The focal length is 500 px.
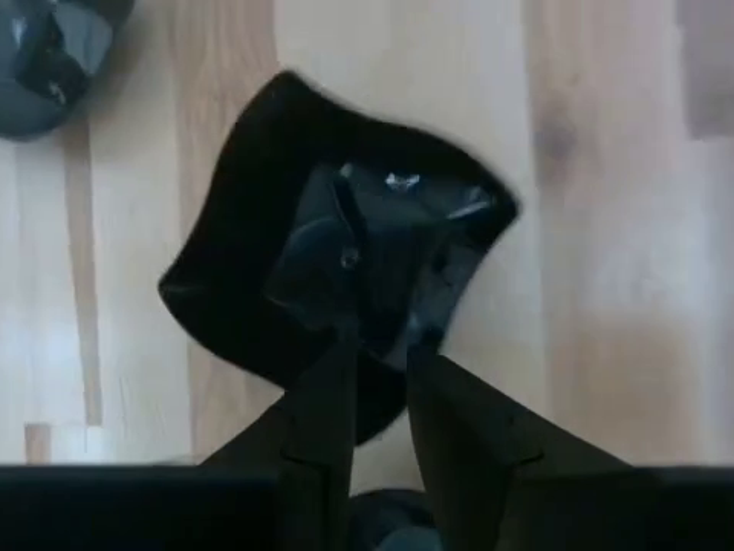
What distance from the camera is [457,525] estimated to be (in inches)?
3.03

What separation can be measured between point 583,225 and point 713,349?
0.165ft

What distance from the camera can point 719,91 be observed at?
0.15 m

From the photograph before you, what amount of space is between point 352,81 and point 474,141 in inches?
1.89

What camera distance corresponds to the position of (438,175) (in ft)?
0.45

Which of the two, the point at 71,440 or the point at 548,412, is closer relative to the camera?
the point at 548,412

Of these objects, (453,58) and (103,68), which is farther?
(103,68)

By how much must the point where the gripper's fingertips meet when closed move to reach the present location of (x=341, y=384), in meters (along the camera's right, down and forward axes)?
(-0.007, -0.001, -0.026)

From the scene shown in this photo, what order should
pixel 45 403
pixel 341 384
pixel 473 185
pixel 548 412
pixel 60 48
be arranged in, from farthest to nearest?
pixel 45 403 > pixel 60 48 > pixel 548 412 > pixel 473 185 > pixel 341 384

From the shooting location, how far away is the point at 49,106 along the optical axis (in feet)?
0.61

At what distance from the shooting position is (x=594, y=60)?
15.9 centimetres

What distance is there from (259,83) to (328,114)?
56mm

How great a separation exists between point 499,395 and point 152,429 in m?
0.16

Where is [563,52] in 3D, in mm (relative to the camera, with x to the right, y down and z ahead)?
(61, -70, 161)

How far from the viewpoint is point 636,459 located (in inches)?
6.08

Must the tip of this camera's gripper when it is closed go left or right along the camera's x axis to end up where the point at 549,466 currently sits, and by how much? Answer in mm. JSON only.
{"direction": "right", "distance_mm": 18}

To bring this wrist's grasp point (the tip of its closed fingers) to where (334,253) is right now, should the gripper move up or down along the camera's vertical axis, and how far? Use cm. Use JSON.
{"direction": "up", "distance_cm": 2.6}

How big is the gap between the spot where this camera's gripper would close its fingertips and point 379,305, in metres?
0.03

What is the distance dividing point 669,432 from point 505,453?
0.12 m

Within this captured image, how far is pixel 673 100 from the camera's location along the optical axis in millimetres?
154

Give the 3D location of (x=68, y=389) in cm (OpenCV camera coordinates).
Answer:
(-12.7, 4.8, 20.3)

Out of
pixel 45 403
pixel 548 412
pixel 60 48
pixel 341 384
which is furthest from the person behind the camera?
pixel 45 403

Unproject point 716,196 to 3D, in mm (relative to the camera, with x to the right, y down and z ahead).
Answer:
(101, -23, 151)

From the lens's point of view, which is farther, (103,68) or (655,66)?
(103,68)

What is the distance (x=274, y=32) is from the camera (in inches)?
7.23

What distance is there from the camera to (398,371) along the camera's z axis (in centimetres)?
13.9

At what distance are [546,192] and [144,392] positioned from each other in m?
0.17
